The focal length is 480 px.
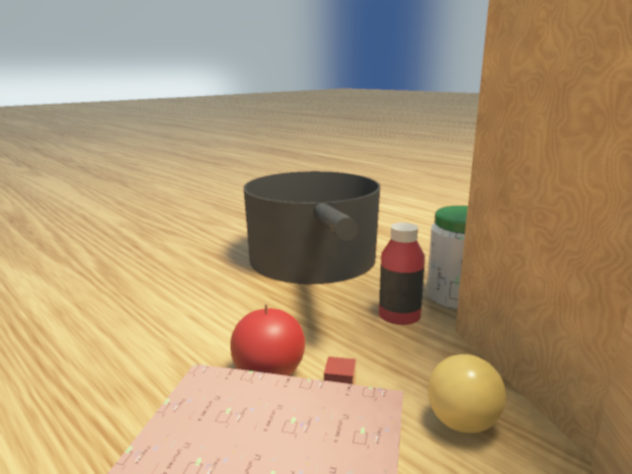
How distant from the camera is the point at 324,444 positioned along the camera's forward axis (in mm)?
332

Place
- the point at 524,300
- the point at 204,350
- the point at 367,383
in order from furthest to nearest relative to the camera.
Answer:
the point at 204,350 → the point at 367,383 → the point at 524,300

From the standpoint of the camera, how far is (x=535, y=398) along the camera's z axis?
0.41 m

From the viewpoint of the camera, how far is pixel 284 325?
43.1 centimetres

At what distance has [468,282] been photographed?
49.8 cm

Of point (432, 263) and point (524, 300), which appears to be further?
point (432, 263)

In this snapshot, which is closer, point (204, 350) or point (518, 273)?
point (518, 273)

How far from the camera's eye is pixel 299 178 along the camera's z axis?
2.608 feet

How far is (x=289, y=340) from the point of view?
426 millimetres

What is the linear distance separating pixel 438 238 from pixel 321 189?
0.942 feet

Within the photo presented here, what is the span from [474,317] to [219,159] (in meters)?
1.20

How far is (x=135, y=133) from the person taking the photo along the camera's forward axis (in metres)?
2.16

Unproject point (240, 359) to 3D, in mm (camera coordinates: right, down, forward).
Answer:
(-67, 109, 425)

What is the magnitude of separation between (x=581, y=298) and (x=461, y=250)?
0.20 meters

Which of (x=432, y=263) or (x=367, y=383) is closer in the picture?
(x=367, y=383)

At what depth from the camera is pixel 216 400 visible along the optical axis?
1.238 ft

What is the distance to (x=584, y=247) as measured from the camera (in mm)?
345

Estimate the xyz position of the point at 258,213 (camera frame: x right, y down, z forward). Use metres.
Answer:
(-0.078, -0.031, 0.647)

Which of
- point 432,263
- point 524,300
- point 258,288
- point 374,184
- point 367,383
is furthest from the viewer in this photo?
point 374,184

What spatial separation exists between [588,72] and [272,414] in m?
0.33

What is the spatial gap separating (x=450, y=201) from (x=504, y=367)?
0.63 meters

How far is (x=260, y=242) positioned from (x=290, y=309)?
121 mm

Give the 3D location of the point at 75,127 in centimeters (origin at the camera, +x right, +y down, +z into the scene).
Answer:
(-120.1, -54.5, 239.6)
